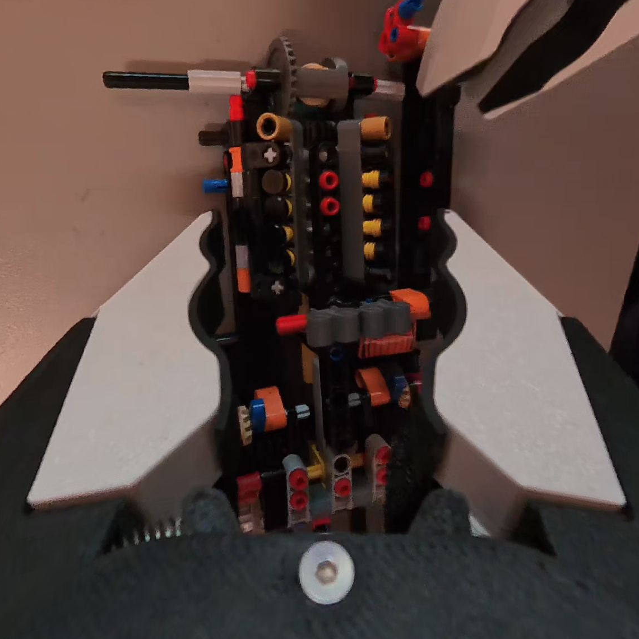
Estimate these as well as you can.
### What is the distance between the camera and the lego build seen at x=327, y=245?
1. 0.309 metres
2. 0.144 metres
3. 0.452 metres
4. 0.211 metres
2

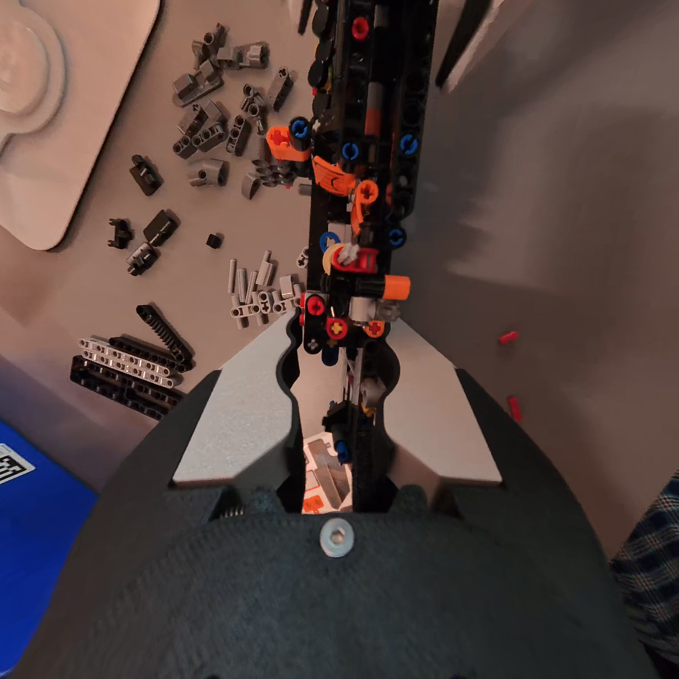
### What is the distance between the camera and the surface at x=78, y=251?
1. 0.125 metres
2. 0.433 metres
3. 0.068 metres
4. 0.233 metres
4

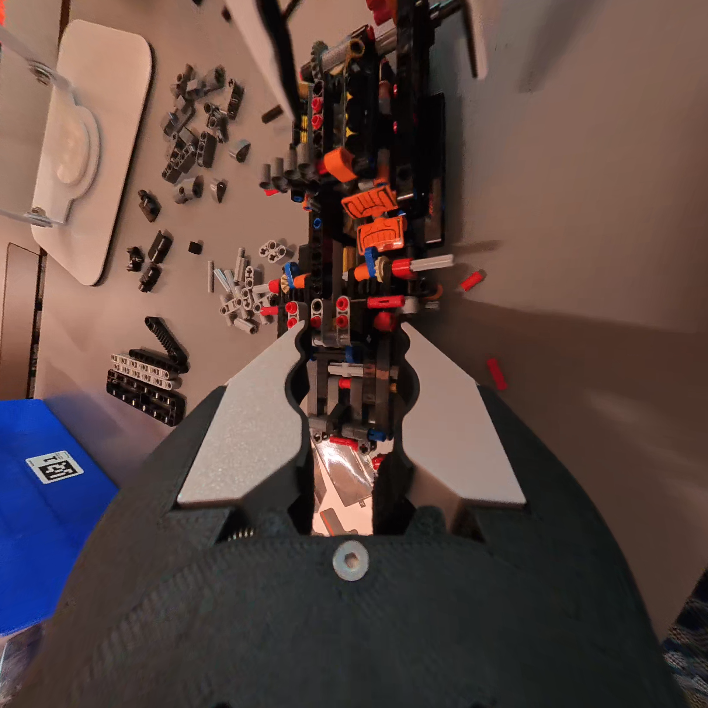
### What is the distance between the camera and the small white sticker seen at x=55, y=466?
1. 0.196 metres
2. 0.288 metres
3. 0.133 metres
2

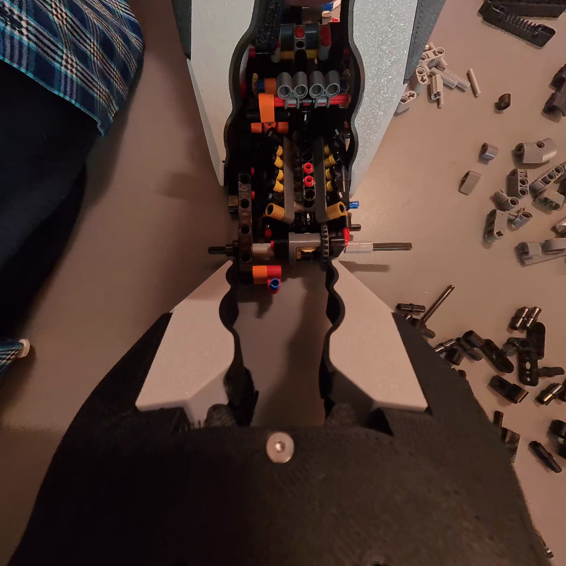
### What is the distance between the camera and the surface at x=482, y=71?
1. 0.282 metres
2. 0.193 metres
2

